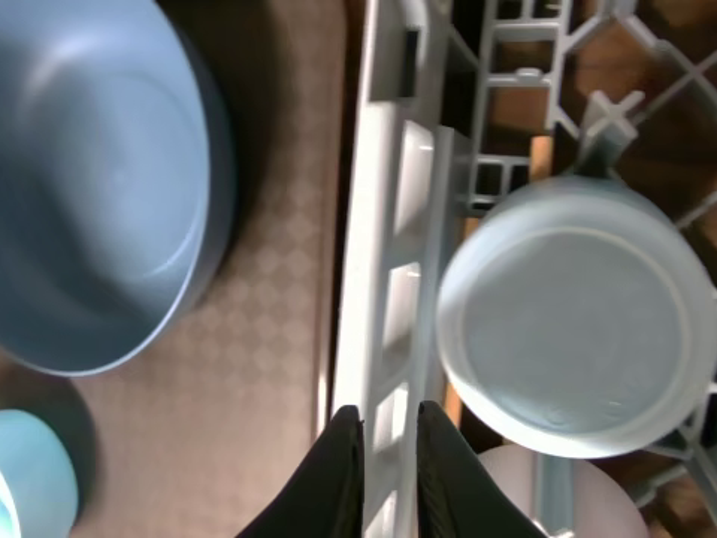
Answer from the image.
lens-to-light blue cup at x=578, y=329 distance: 10 cm
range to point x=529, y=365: 10 cm
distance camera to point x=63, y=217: 30 cm
